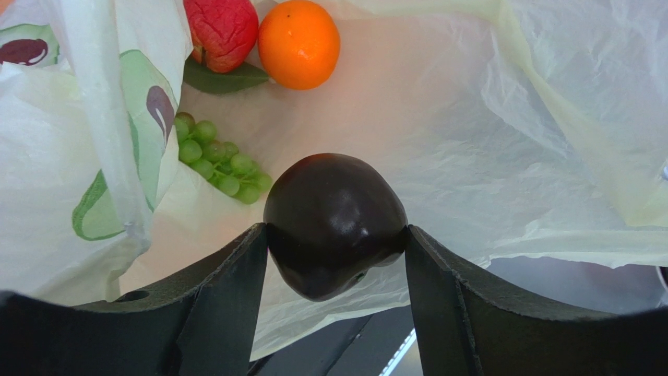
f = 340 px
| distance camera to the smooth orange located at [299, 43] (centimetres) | 28.8 |
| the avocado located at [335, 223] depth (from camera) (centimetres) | 13.1 |
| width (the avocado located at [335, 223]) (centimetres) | 5.8 |
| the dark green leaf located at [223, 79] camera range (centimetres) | 31.3 |
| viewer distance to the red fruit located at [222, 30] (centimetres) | 27.6 |
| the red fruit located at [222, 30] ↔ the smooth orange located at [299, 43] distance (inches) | 2.5 |
